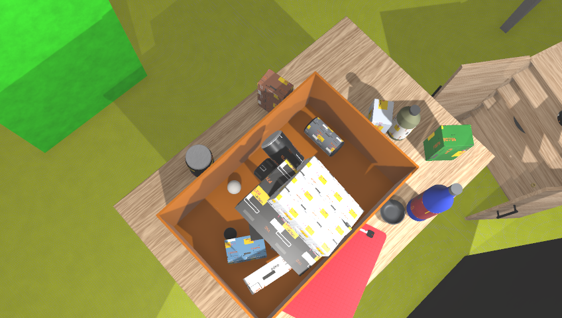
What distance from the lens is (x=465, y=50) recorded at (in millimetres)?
2651

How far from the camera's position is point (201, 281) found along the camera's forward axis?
1390 mm

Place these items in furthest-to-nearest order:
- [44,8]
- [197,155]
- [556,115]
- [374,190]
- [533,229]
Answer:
[533,229], [556,115], [44,8], [374,190], [197,155]

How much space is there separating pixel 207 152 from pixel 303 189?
341 millimetres

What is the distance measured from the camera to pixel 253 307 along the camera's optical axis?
4.506ft

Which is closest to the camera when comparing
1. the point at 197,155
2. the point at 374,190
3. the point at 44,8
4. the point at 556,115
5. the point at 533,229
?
the point at 197,155

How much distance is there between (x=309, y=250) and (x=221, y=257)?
307 millimetres

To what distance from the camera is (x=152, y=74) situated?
2.528 metres

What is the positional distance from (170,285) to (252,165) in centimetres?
103.6

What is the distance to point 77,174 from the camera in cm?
235.9

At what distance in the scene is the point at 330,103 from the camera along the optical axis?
1.423m

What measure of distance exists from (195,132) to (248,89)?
0.364 metres

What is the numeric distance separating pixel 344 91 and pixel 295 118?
19.4 cm

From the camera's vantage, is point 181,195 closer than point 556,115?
Yes

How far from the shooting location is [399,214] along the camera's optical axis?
146.5 centimetres

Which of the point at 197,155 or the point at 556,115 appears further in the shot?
the point at 556,115

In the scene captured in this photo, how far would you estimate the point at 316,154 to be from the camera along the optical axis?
59.52 inches

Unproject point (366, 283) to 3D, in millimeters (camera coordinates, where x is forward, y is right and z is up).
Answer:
(1406, 255, -375)

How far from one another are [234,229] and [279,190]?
276 millimetres

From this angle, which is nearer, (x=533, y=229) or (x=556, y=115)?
(x=556, y=115)

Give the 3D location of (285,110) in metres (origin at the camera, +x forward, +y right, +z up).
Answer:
(1.413, 0.015, 0.145)

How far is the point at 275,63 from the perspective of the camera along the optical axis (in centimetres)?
257.7

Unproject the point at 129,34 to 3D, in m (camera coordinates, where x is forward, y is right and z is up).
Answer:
(2.589, -0.836, 0.690)
